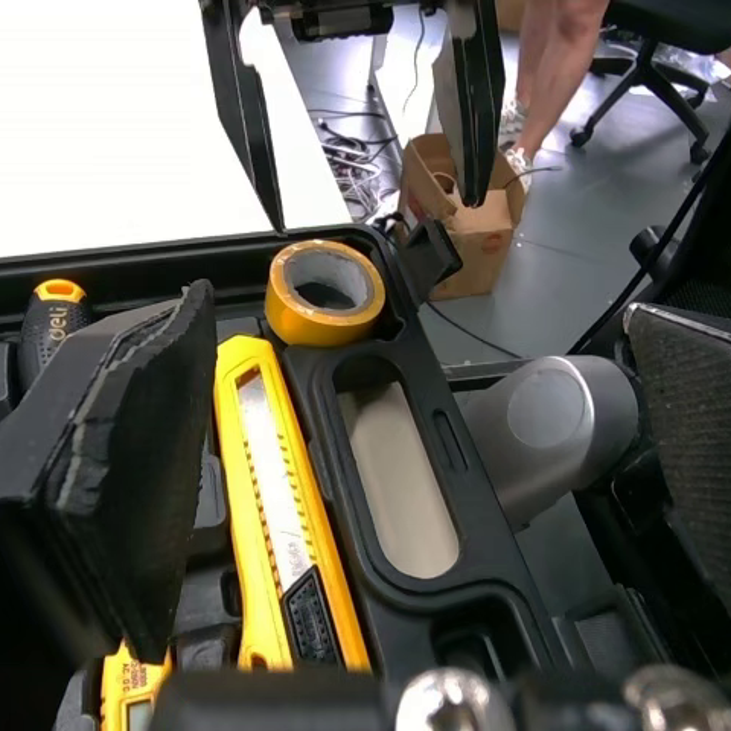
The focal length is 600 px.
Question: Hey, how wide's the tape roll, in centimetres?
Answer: 4.8 centimeters.

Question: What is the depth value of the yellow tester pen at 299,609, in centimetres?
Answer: 17.9 centimeters.

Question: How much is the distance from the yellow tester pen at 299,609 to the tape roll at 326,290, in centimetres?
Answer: 13.2 centimeters.

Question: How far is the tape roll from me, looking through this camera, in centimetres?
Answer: 25.9 centimeters.

